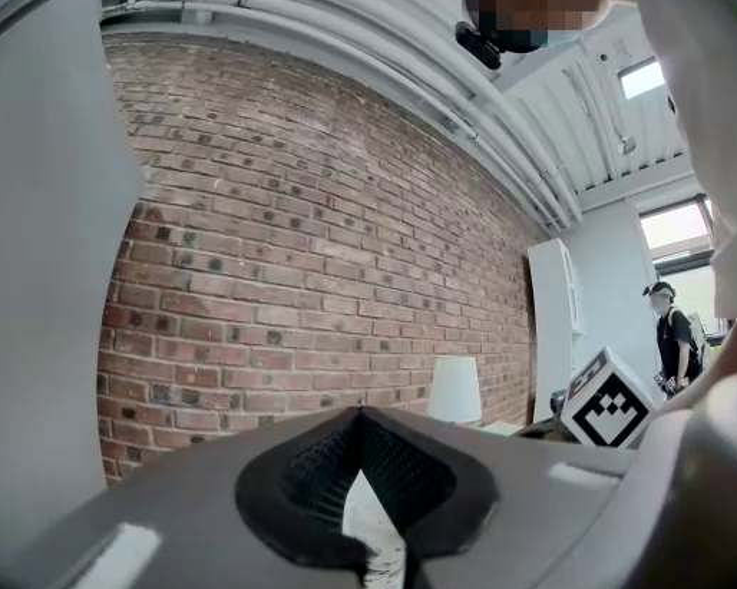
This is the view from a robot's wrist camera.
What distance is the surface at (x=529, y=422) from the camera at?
The camera is 131.4 centimetres from the surface at (x=529, y=422).

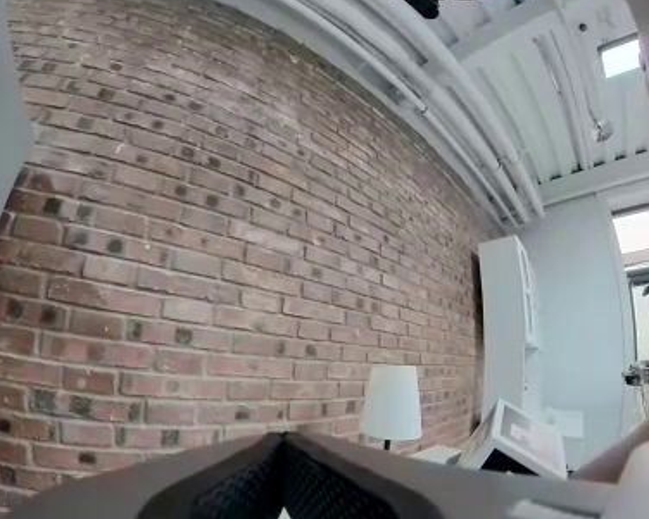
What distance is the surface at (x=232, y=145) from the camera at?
The camera is 73.6 centimetres from the surface at (x=232, y=145).

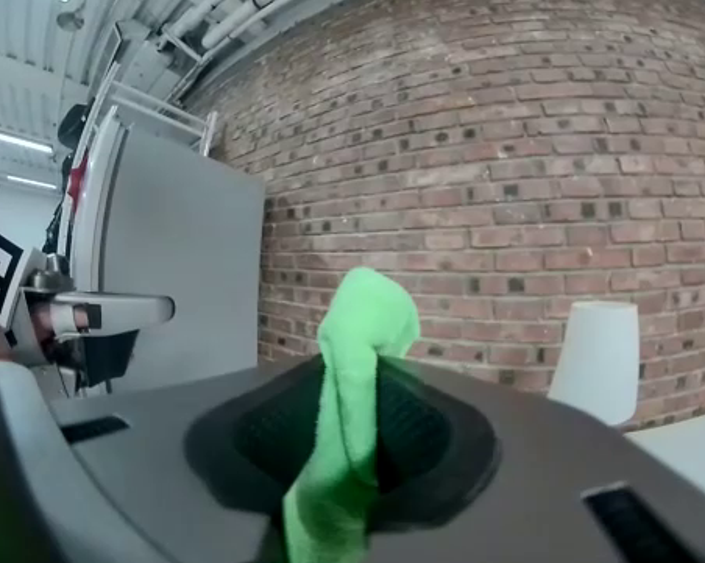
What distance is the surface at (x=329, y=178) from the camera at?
The camera is 74.2 centimetres from the surface at (x=329, y=178).

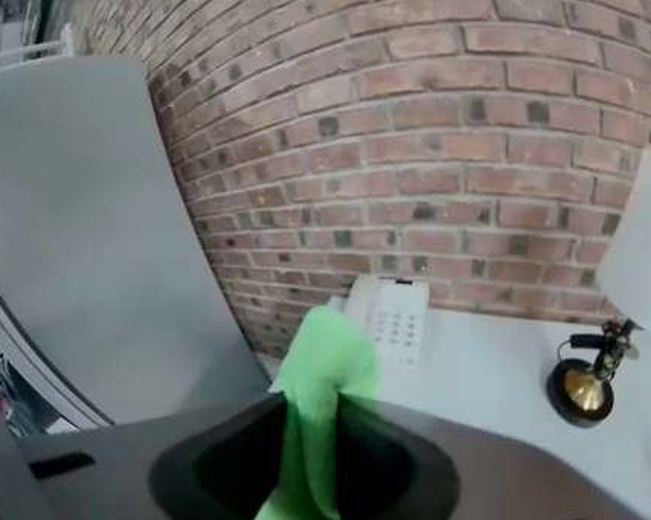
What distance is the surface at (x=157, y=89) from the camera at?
The camera is 49.4 centimetres from the surface at (x=157, y=89).

